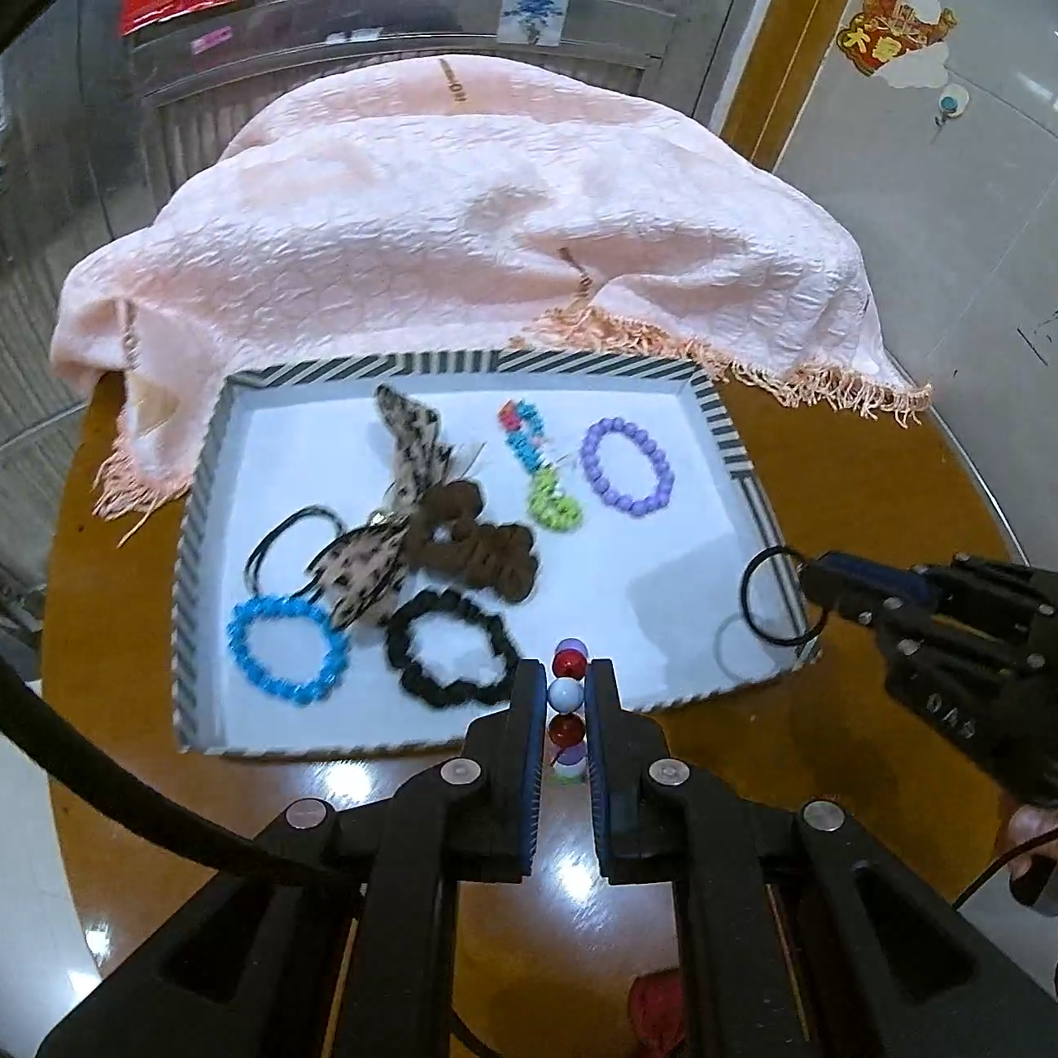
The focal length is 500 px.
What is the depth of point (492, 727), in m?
0.093
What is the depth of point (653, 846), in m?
0.065
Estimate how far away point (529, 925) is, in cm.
18.9
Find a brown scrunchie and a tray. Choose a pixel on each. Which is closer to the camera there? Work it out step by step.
Brown scrunchie: at (478, 556), depth ≈ 24.2 cm
Tray: at (646, 589), depth ≈ 28.6 cm
Compare the depths: 24.2 < 28.6
Closer to the camera: brown scrunchie
